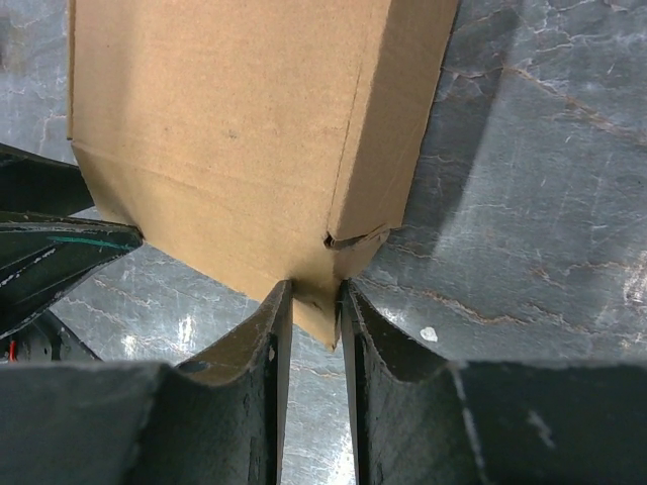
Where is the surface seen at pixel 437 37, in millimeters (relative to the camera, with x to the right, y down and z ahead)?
(40, -70, 135)

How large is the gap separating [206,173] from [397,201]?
7.5 cm

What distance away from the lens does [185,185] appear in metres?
0.164

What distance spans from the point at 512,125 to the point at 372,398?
0.113 metres

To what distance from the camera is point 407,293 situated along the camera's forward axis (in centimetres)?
16.6

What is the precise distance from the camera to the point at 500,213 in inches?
5.62

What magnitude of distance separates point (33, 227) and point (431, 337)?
18.3 cm

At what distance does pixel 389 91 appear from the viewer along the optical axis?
12.0 cm

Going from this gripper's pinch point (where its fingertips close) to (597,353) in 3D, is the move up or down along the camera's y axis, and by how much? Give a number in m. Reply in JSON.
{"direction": "down", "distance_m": 0.018}

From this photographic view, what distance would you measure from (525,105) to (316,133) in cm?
7.4

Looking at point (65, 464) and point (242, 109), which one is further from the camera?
point (242, 109)

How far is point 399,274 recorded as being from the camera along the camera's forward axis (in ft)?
0.548

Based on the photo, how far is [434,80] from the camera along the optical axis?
0.468ft

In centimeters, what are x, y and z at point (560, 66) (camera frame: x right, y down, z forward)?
(7.9, -5.8, 12.8)

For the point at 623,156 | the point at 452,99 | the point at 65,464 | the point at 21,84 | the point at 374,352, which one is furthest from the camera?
the point at 21,84

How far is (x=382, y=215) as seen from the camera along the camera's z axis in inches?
5.68

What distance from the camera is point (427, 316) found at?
16.2cm

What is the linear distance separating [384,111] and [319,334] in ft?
0.288

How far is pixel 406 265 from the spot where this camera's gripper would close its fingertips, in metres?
0.042

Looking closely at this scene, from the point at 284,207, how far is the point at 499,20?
0.328ft

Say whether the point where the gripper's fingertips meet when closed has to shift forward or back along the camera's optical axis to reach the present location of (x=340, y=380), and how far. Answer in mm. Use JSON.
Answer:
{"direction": "forward", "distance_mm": 40}

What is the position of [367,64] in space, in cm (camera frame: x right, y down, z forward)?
(1.3, -5.1, 11.1)

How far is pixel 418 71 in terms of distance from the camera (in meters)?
0.130

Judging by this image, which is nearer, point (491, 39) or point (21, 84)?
point (491, 39)

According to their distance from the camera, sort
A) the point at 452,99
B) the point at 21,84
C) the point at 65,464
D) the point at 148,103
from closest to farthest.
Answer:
1. the point at 65,464
2. the point at 452,99
3. the point at 148,103
4. the point at 21,84

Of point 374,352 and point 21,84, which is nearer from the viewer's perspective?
point 374,352

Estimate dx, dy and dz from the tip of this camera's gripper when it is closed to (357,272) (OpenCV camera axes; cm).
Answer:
(1.6, -0.7, 0.2)
